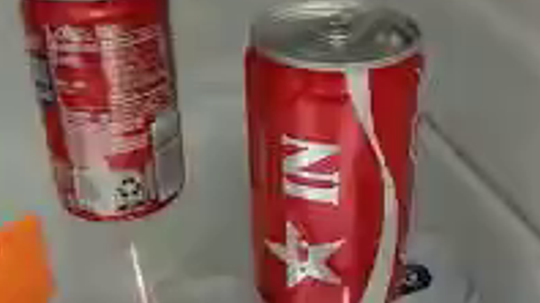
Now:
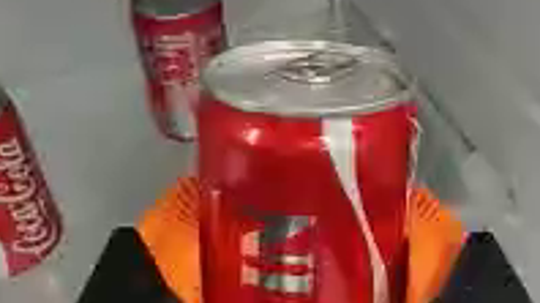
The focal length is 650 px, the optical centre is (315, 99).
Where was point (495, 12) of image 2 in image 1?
out of view
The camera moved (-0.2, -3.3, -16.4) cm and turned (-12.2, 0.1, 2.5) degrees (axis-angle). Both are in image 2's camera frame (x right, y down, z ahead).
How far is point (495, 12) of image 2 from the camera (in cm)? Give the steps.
Match in image 1: out of view, so can't triangulate
Depth by eye ≈ 36.6 cm
